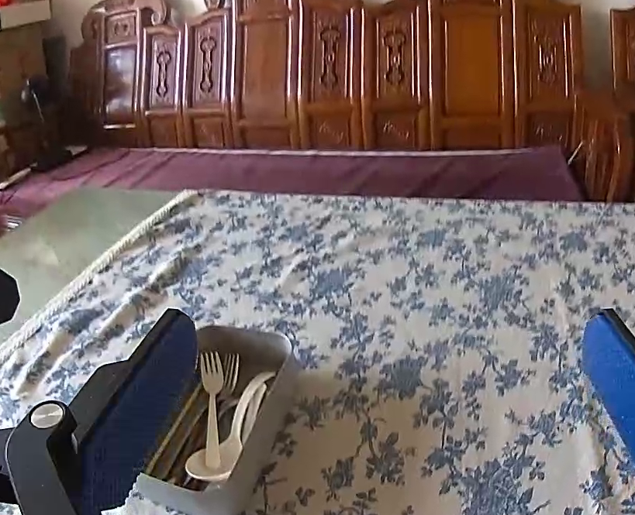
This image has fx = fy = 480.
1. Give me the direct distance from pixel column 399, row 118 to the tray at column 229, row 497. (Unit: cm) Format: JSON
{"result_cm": 130.8}
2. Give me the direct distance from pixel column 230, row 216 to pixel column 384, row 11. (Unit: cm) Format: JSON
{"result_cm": 92.4}
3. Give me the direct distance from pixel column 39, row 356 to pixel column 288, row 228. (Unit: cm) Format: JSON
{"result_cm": 47.1}
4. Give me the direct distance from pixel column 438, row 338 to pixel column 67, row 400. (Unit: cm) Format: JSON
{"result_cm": 45.6}
